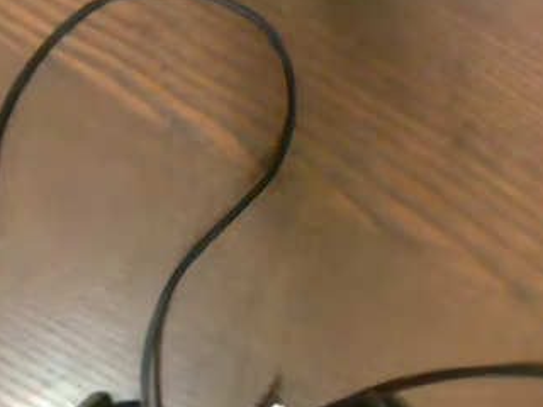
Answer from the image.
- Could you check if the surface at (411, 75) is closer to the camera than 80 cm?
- yes
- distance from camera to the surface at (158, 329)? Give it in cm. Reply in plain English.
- The surface at (158, 329) sits 29.8 cm from the camera.
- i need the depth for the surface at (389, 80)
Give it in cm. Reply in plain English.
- The surface at (389, 80) has a depth from the camera of 33.2 cm.
